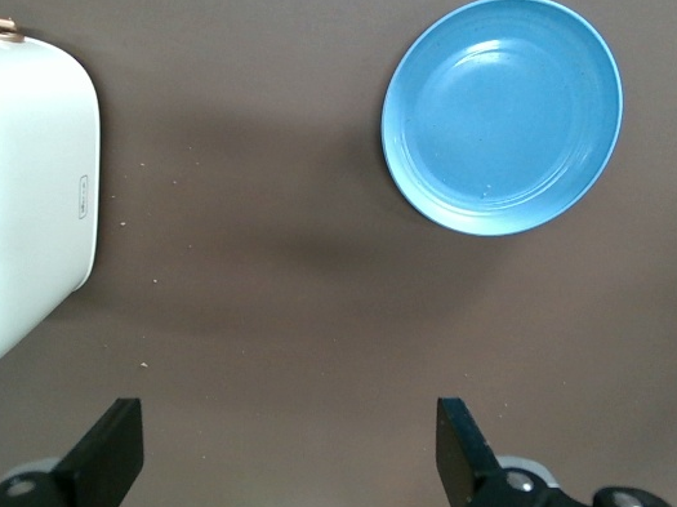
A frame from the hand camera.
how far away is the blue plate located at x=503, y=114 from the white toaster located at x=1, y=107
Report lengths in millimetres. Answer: 374mm
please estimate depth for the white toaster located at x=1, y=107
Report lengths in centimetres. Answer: 30.2cm
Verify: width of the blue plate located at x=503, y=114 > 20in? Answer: no
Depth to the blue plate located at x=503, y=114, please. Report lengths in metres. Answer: 0.429m
